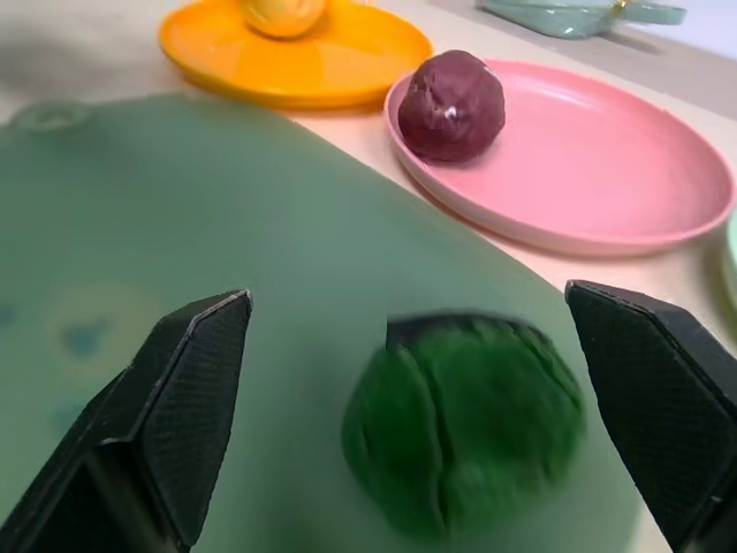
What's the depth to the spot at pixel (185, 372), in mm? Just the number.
67
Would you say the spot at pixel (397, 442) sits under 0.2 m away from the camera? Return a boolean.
True
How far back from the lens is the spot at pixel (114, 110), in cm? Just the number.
26.3
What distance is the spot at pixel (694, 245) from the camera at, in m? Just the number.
0.231
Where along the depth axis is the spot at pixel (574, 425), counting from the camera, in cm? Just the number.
10.3
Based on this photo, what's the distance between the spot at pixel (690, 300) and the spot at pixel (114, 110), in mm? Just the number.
318
